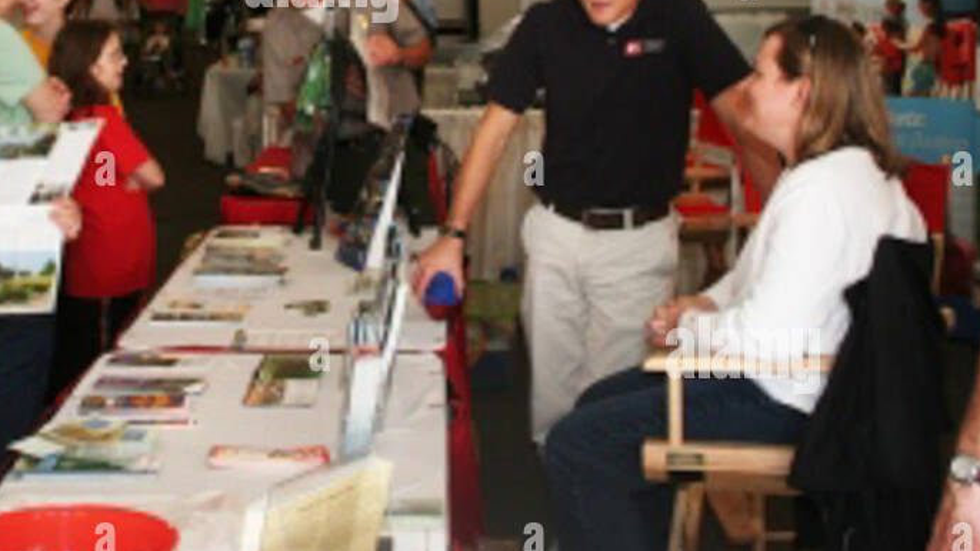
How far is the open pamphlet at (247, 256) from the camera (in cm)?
392.0
